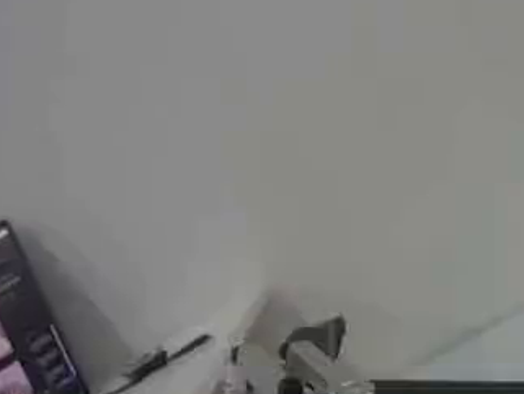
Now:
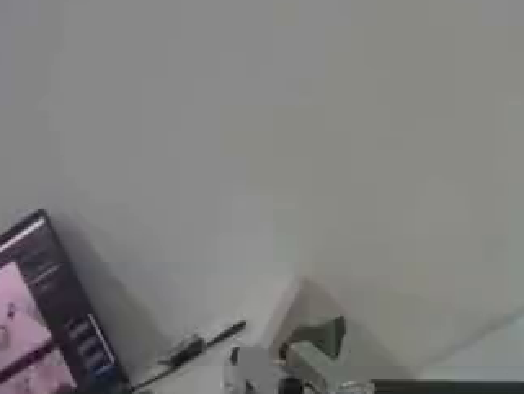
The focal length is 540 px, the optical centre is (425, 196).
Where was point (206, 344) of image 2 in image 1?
[170, 356]
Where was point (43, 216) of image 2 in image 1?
[6, 227]
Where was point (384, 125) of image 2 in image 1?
[352, 140]
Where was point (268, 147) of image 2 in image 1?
[236, 161]
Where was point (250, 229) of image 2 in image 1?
[217, 241]
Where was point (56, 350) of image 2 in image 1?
[16, 362]
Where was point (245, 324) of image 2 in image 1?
[208, 338]
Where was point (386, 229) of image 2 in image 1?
[353, 243]
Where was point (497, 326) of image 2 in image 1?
[463, 339]
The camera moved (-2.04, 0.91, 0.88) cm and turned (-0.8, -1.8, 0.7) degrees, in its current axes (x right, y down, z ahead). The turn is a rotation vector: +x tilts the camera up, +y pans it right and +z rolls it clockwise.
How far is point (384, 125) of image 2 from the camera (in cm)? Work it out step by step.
Match in image 1: (352, 140)
Lens distortion: small
With the camera's turn undone = (352, 140) rotated by (0.8, 1.8, -0.7) degrees = (368, 133)
Disparity in x = 368 − 384 = -16 px
Pixels from centre = 368 − 425 = -57 px
Depth = (focal length × move right − pixels from centre × move ahead) ÷ disparity = (540 × (-2.04) − (-57) × 0.88) ÷ (-16) = (-1101.6 − (-50.16)) ÷ (-16) = -1051.44 ÷ (-16) = 65.7 cm
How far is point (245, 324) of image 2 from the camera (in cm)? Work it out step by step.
Match in image 1: (208, 338)
Lens distortion: small
With the camera's turn undone = (208, 338) rotated by (0.8, 1.8, -0.7) degrees = (230, 331)
Disparity in x = 230 − 245 = -15 px
Pixels from centre = 230 − 425 = -195 px
Depth = (focal length × move right − pixels from centre × move ahead) ÷ disparity = (540 × (-2.04) − (-195) × 0.88) ÷ (-15) = (-1101.6 − (-171.6)) ÷ (-15) = -930 ÷ (-15) = 62.0 cm
